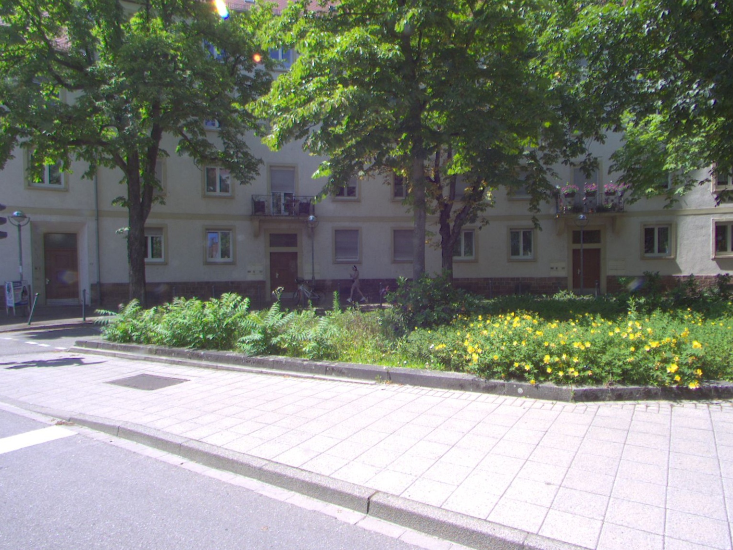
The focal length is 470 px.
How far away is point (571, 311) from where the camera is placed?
28.3 feet

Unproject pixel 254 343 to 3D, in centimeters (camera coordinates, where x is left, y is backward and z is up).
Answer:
(189, -798, -111)

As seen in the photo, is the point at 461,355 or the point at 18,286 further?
the point at 18,286

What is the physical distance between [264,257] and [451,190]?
9.52 metres

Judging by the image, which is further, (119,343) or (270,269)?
(270,269)

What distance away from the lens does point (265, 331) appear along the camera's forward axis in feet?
25.4

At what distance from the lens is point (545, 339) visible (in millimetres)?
5284

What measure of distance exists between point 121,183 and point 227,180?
4.60 metres

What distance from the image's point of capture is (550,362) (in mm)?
4913

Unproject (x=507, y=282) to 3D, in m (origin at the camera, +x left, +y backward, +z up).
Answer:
(-7.28, -24.09, -0.36)

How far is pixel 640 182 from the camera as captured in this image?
1866cm

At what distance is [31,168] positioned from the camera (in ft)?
53.2

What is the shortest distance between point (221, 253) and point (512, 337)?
1960 cm

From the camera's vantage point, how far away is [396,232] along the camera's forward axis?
24433 mm

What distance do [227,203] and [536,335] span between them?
1978cm

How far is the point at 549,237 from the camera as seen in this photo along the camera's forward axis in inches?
937

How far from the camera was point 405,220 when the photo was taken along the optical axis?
2426 cm

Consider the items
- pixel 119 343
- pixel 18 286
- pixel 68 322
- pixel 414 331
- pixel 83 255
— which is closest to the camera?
pixel 414 331

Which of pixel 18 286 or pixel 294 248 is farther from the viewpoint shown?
pixel 294 248

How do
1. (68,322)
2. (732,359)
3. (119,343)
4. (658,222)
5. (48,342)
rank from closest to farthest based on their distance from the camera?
(732,359) → (119,343) → (48,342) → (68,322) → (658,222)

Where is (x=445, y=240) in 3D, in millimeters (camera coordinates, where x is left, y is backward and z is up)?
(-3530, -20842, 1470)

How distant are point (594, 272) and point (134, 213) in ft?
69.2

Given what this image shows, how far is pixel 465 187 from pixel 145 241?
1520 centimetres
